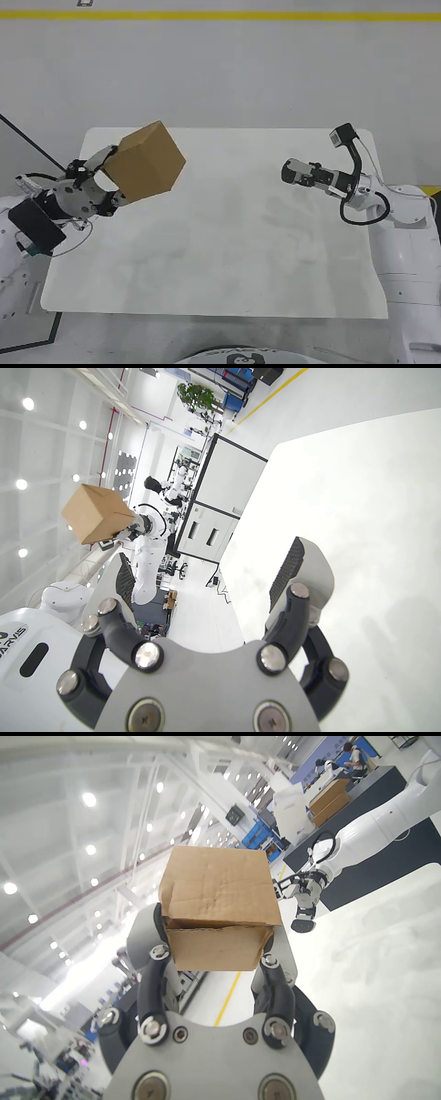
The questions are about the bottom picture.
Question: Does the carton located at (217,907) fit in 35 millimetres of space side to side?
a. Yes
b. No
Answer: b

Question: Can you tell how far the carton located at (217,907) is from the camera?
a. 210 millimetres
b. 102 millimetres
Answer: b

